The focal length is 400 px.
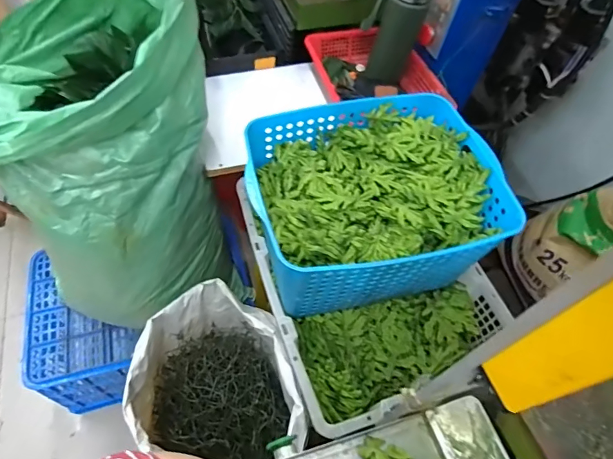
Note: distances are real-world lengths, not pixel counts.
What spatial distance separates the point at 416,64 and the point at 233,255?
0.670 m

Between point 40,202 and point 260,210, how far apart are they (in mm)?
315

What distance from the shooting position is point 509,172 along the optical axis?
4.472ft

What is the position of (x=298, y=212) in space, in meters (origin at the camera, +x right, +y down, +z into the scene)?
(-0.014, -0.025, 0.590)

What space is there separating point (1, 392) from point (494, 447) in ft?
4.477

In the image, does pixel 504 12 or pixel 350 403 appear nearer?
pixel 350 403

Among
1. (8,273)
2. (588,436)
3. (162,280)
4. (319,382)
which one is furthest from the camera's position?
(8,273)

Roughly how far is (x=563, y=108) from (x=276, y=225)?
1079 mm

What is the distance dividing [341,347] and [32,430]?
1.068 m

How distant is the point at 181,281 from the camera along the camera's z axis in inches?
32.85

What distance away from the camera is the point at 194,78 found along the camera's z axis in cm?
57.7

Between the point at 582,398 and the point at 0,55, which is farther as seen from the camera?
the point at 0,55

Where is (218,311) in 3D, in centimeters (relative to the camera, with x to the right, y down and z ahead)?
(-19.4, 17.8, 86.1)

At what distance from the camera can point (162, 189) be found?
618 mm

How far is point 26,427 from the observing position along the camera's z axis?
3.749 feet

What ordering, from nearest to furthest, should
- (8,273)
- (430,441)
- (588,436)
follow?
(588,436) → (430,441) → (8,273)

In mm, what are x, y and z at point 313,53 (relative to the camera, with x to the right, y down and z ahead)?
(12, -388, 889)

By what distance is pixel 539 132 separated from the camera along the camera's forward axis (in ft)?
4.193

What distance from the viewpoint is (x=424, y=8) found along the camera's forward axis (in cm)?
76.2

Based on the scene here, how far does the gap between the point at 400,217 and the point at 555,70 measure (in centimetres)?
77.8

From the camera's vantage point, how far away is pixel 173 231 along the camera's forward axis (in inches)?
27.20

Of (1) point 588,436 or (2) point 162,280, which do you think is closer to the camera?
(1) point 588,436

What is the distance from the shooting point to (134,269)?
69.6 cm
